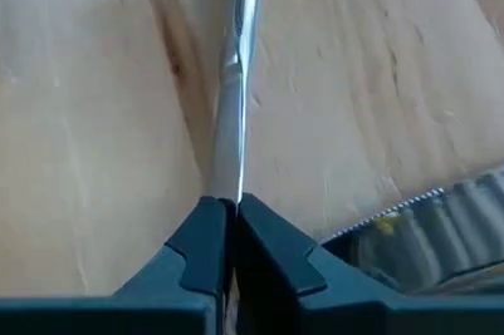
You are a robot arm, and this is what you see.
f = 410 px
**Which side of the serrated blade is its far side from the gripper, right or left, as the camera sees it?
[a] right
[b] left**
a

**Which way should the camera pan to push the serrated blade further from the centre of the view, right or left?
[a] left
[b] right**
a

